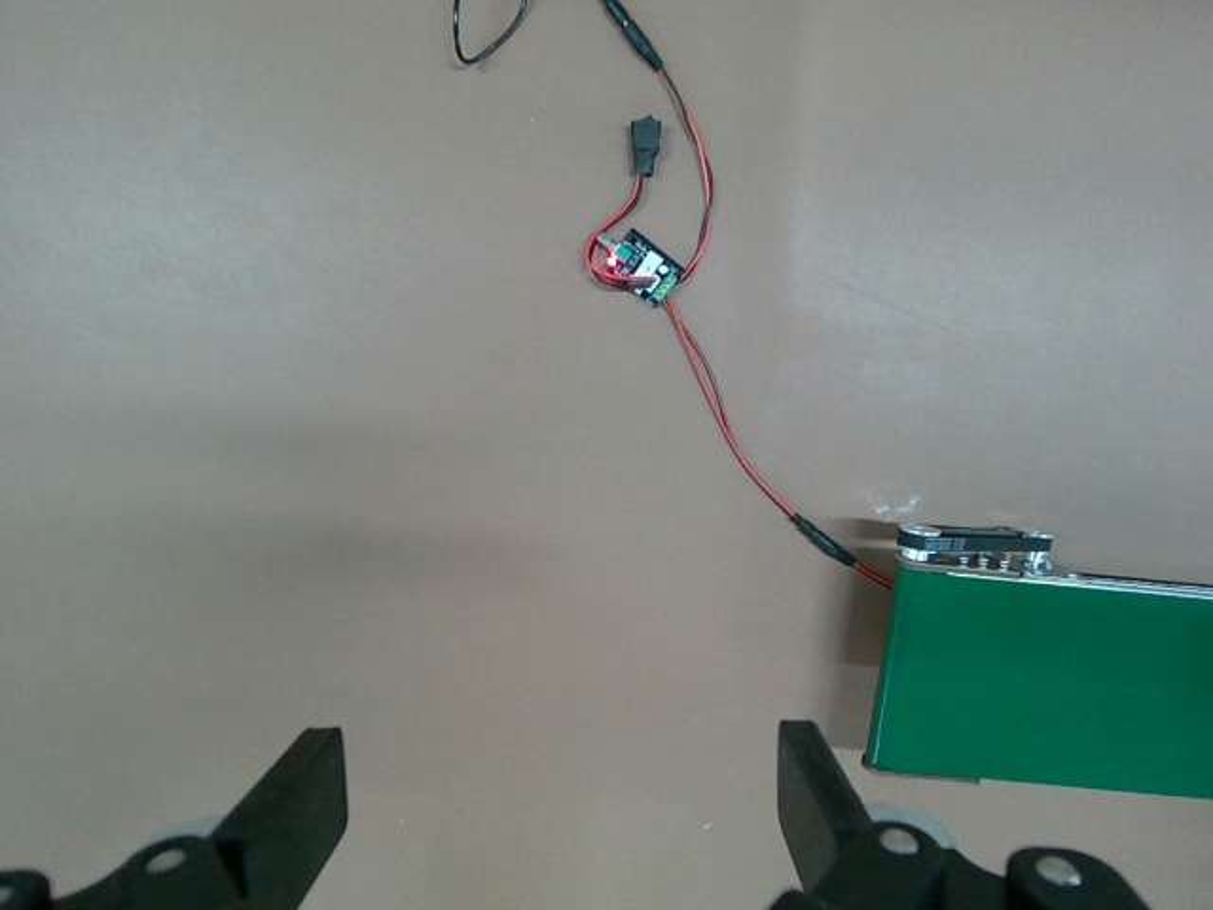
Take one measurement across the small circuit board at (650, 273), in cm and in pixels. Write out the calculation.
Real size ≈ 4.8 cm
Edges: (617, 247), (670, 290)
Size in pixels = √((670 - 617)² + (290 - 247)²) = 68 px
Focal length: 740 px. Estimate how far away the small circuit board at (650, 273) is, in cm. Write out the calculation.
Depth = focal length · real size / size in pixels = 740 · 4.8 / 68 = 52.2 cm
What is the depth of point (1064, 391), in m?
0.551
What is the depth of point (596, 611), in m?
0.574
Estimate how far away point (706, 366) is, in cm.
54.6
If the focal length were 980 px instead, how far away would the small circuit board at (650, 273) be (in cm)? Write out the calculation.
Depth = focal length · real size / size in pixels = 980 · 4.8 / 68 = 69.2 cm
